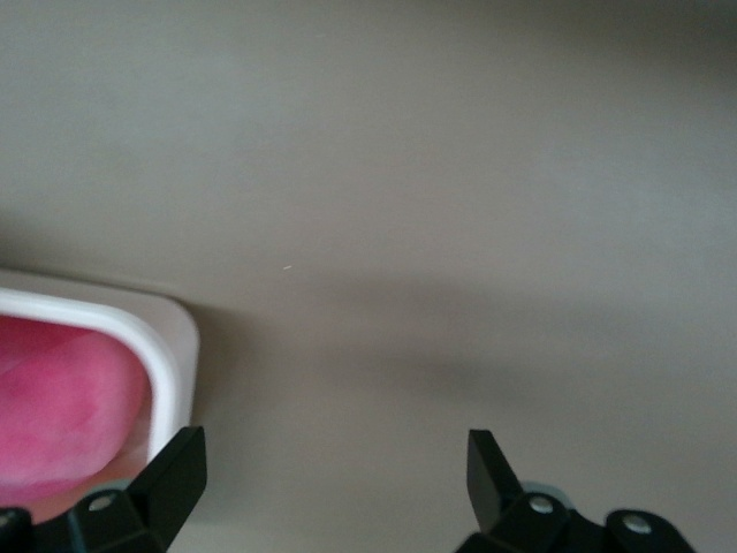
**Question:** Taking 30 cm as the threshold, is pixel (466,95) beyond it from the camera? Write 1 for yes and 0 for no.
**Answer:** 1

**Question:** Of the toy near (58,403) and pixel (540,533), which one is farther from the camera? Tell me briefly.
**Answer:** The toy near (58,403) is deeper.

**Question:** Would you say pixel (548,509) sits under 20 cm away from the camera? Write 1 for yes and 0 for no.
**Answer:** 1

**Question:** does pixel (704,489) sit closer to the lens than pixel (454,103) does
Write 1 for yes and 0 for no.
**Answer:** 0

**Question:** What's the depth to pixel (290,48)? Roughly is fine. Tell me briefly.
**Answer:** The depth is 41 cm.

